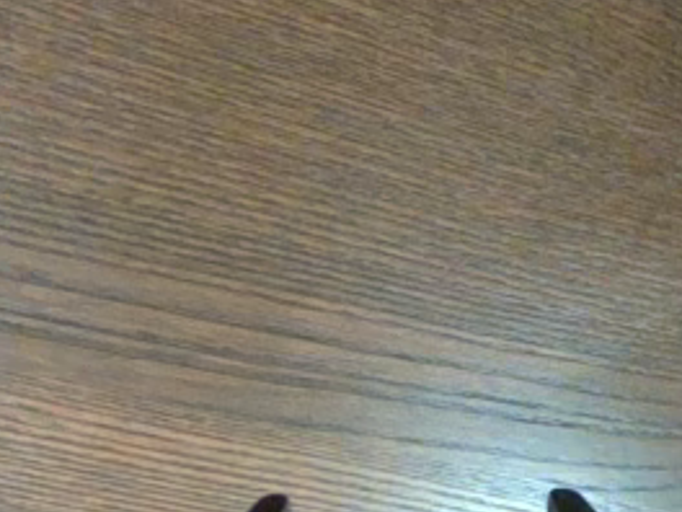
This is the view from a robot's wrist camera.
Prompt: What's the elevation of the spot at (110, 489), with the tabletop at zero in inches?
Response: 0.0

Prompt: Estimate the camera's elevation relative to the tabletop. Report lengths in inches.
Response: 7.2

